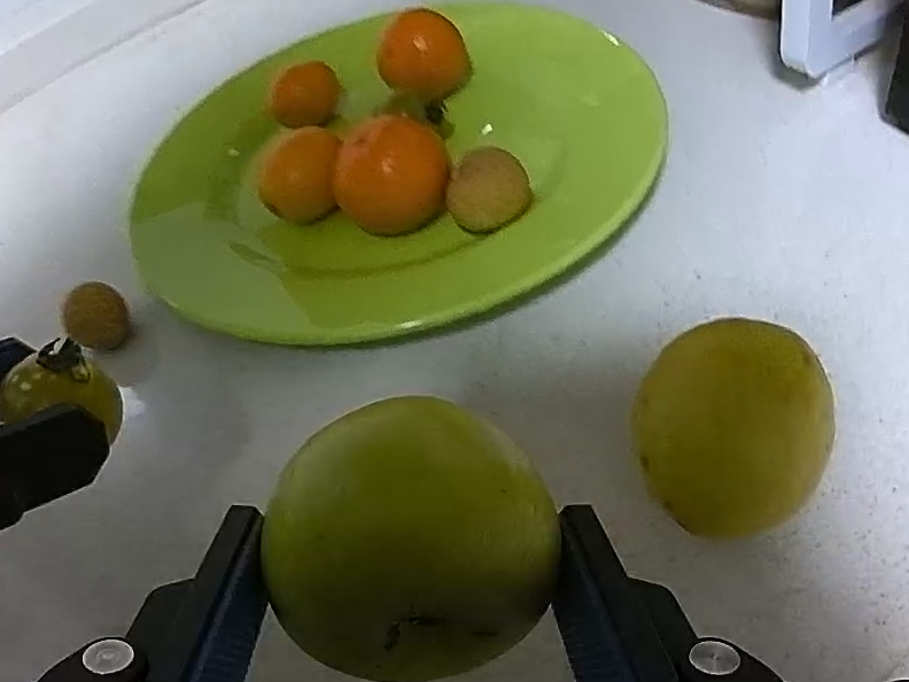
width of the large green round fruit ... 4.6 centimetres
